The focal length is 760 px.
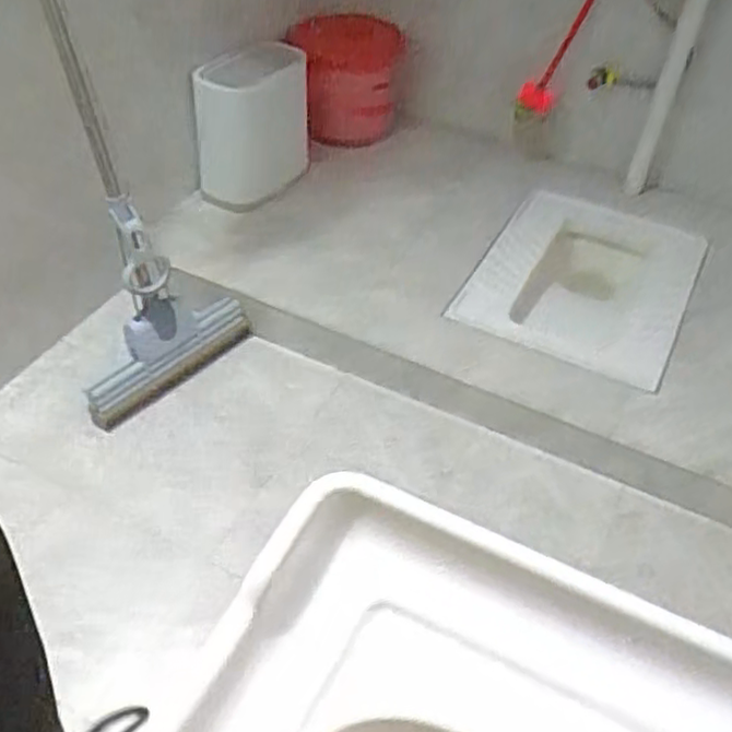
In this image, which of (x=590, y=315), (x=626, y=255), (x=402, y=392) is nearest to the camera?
(x=402, y=392)

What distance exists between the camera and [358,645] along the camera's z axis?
1.308 ft

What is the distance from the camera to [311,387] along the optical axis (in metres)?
1.648

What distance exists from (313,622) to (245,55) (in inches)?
63.53

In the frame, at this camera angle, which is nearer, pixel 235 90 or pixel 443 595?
pixel 443 595

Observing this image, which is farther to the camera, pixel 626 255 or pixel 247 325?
pixel 626 255

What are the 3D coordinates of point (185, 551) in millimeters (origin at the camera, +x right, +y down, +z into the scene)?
(-311, 319, 1311)

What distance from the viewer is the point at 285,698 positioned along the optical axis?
37.5 cm

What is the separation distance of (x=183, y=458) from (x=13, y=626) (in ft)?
4.564

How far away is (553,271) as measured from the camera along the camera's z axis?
2.014 meters

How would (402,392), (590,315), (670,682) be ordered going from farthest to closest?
(590,315), (402,392), (670,682)

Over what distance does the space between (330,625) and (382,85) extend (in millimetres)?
1877

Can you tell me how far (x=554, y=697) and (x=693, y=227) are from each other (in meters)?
1.768

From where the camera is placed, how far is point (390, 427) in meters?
1.590

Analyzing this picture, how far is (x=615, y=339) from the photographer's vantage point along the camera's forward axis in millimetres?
1687

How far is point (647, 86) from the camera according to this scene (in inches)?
81.45

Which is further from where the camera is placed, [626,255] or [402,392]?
[626,255]

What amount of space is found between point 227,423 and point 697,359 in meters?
1.011

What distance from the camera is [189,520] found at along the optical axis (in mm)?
1360

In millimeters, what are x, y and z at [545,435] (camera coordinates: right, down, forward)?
(351, 136, 1488)

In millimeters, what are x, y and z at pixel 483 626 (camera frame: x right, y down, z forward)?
(62, 138, 404)

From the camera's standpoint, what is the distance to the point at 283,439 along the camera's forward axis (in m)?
1.605

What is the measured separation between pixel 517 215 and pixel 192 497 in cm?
111.6
